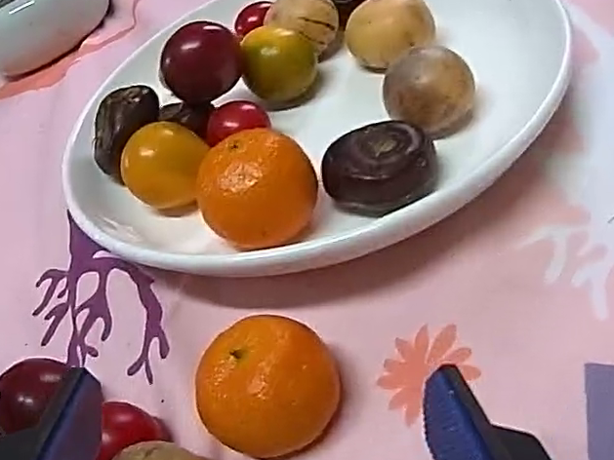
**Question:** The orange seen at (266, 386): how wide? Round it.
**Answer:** 4 cm, roughly.

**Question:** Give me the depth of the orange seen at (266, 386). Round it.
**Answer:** 17 cm or so.

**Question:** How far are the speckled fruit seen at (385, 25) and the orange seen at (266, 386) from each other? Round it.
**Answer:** About 19 cm.

